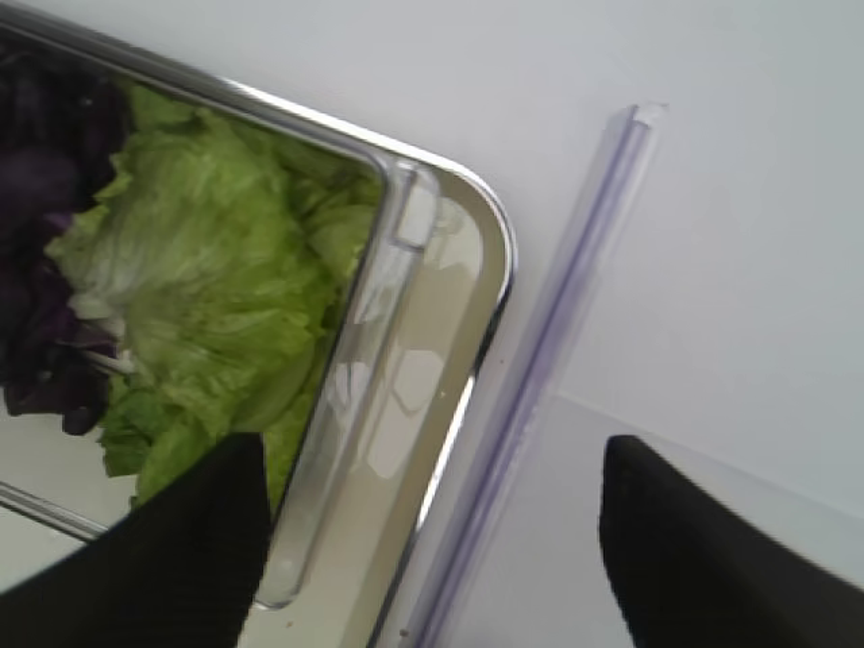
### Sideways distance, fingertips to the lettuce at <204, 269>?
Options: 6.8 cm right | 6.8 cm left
6.8 cm left

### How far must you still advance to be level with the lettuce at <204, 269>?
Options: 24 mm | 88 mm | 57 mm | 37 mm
88 mm

